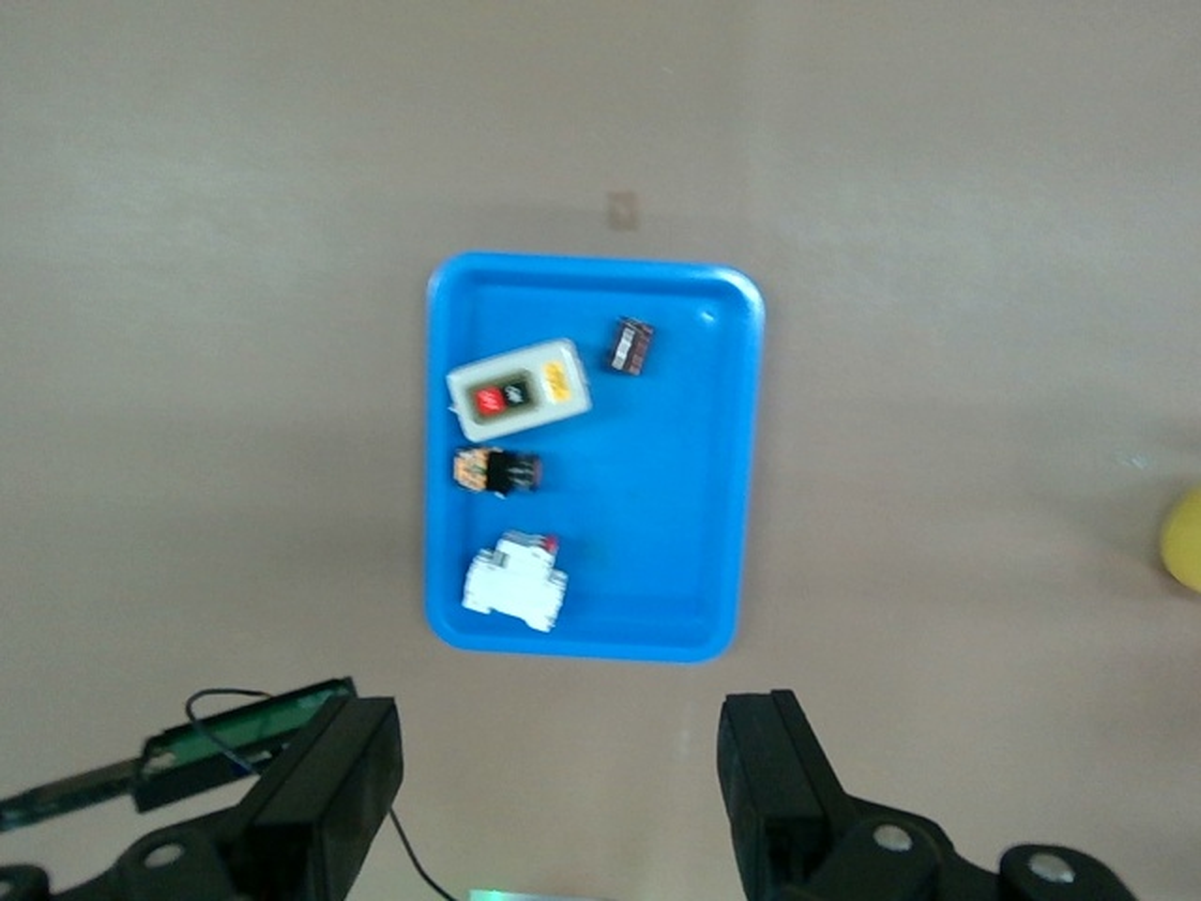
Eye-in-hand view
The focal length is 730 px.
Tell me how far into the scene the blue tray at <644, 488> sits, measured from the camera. 62.5 centimetres
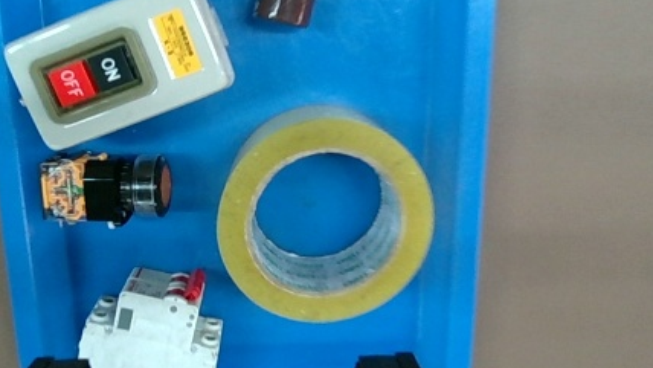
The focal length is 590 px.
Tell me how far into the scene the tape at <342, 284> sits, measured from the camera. 32.2 centimetres
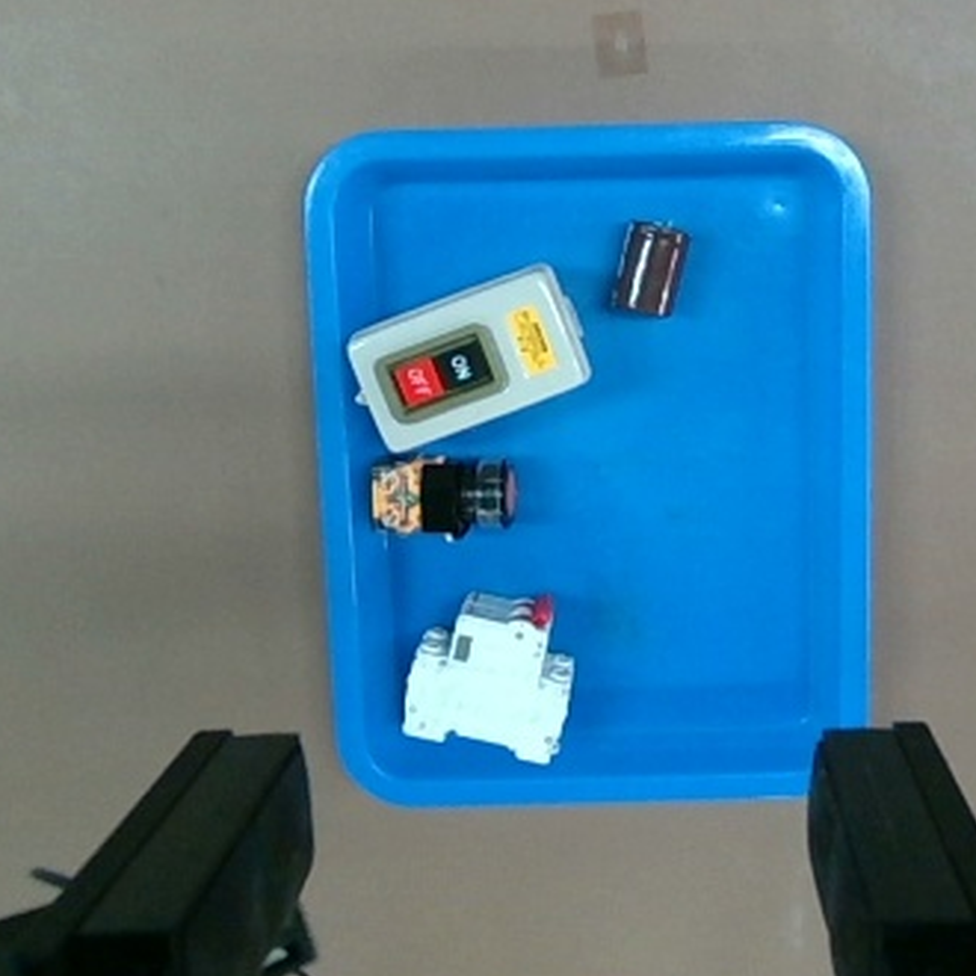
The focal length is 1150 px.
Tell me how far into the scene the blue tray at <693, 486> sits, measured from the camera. 57.9 centimetres
